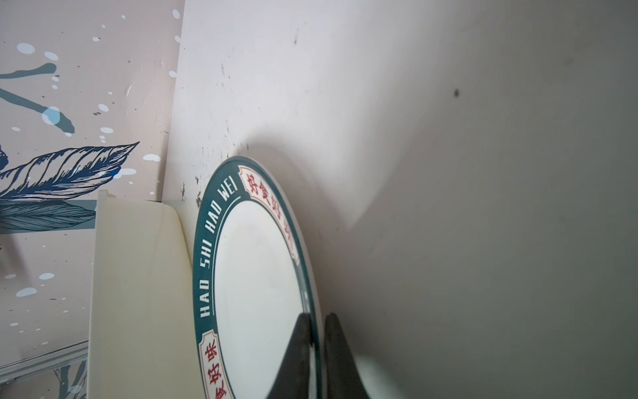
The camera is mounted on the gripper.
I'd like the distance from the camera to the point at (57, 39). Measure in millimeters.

283 mm

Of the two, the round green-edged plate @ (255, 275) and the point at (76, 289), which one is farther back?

the point at (76, 289)

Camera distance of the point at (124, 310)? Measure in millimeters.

212 mm

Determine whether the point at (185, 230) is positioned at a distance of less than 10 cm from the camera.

no

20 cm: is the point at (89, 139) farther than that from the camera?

yes

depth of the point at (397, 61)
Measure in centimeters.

7.7 cm

